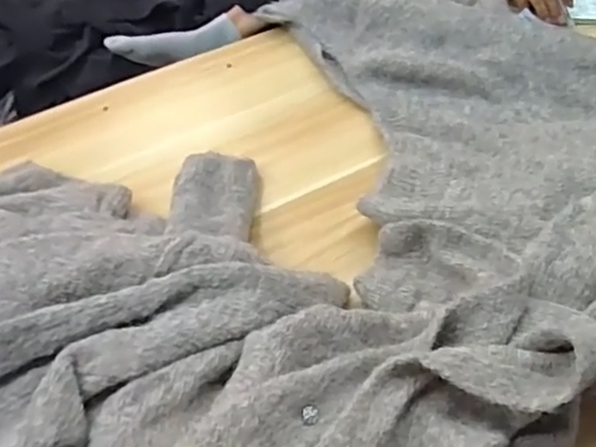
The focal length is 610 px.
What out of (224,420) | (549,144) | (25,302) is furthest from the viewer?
(549,144)

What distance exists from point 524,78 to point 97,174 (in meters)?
0.600

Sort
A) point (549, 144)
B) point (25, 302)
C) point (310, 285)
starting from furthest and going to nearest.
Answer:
point (549, 144) → point (310, 285) → point (25, 302)

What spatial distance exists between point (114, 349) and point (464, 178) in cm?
42.1

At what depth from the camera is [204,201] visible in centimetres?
75.8

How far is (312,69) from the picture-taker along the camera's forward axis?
0.906 m

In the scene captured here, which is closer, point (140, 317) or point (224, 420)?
point (224, 420)

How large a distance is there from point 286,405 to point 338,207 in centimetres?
32.7

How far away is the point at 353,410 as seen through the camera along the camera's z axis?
522 millimetres

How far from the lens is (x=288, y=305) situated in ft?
2.049

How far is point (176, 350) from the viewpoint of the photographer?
0.566m

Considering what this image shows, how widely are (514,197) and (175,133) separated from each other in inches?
19.11

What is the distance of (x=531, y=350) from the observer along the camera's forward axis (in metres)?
0.545

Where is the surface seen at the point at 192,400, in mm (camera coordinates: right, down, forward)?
(-84, 147, 552)

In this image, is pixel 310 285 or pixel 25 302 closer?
pixel 25 302

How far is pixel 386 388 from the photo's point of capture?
0.539 meters

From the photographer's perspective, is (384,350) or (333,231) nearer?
(384,350)

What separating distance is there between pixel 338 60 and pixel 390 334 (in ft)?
1.501

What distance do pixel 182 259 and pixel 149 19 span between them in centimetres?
131.3

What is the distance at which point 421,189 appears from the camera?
2.396ft

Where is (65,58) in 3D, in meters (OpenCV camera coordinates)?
(-0.598, -0.442, 1.735)

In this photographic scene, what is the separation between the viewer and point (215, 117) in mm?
910

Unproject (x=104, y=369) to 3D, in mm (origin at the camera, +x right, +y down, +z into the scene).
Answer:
(-151, 117, 547)
